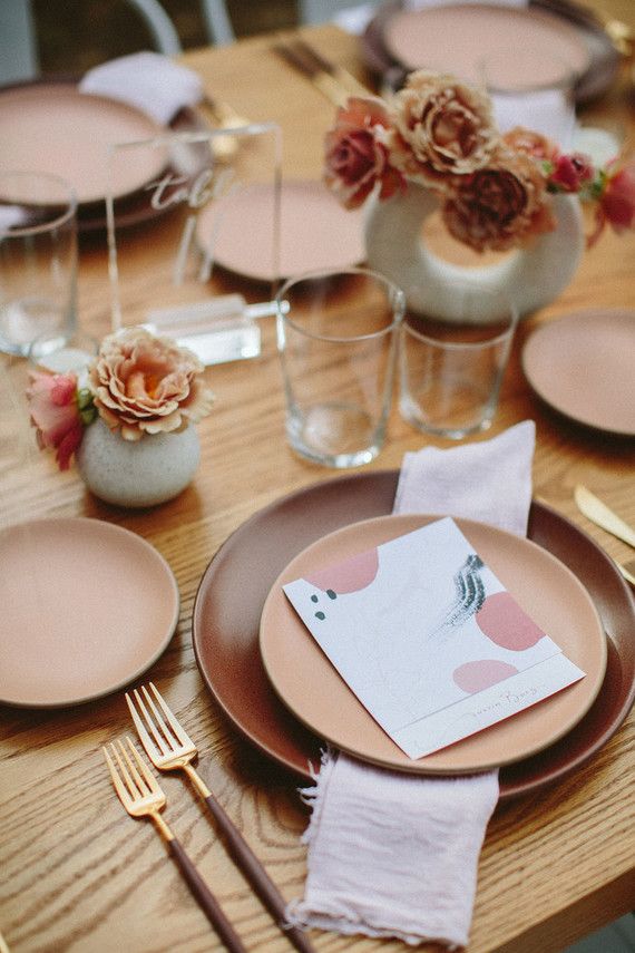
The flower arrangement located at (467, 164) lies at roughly 117.1 cm from the camera.
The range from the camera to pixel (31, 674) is 99.5 cm.
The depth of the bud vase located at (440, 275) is 127.4 cm.
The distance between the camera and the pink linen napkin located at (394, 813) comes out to 91.8 cm.
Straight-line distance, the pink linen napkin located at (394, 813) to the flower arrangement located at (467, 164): 51.5 cm.
